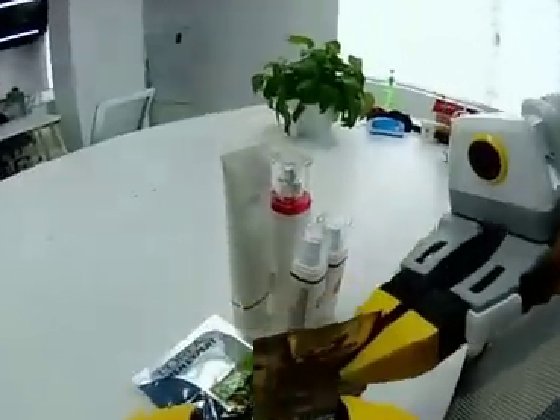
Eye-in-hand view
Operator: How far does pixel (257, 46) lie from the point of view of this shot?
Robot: 260.1 centimeters
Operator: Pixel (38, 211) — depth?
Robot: 54.8 centimeters
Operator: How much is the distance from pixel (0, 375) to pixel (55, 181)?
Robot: 62.2 centimeters
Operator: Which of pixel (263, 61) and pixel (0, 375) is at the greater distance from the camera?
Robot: pixel (263, 61)
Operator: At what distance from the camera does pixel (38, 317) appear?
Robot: 29.7 centimeters
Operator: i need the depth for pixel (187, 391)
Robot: 24.2 centimeters
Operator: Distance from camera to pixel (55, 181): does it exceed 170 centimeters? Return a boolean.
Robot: false
